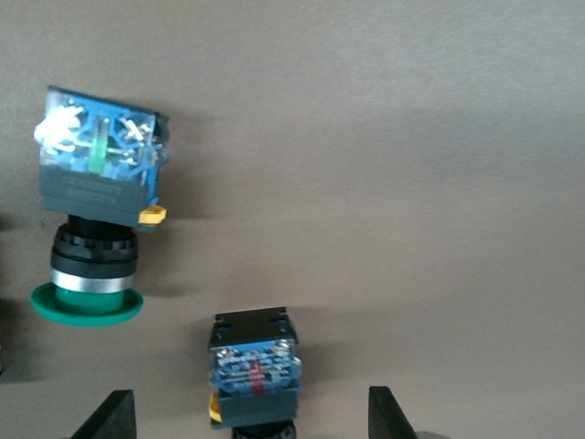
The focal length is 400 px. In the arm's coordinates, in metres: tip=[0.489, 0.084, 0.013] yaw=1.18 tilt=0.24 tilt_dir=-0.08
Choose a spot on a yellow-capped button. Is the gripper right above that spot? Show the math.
Yellow-capped button: at (257, 390)
Going straight down, the gripper lands at: (254, 396)
Gap right in the image ≈ 0.001 m
Gap up in the image ≈ 0.006 m
Image right, in the arm's axes = (cos(yaw), sin(yaw)) = (cos(1.18), sin(1.18)) = (0.381, 0.925)
Image up, in the arm's axes = (-sin(yaw), cos(yaw)) = (-0.925, 0.381)
Move = gap right × image right + gap up × image up = 0.001 × (0.381, 0.925) + 0.006 × (-0.925, 0.381) = (-0.005, 0.003) m
Goal = tip + move = (0.489, 0.084) + (-0.005, 0.003) = (0.484, 0.087) m
Distance to move = √((-0.005)² + 0.003²) = 0.006 m
Lined up (within 0.02 m)? 0.006 < 0.02, so yes
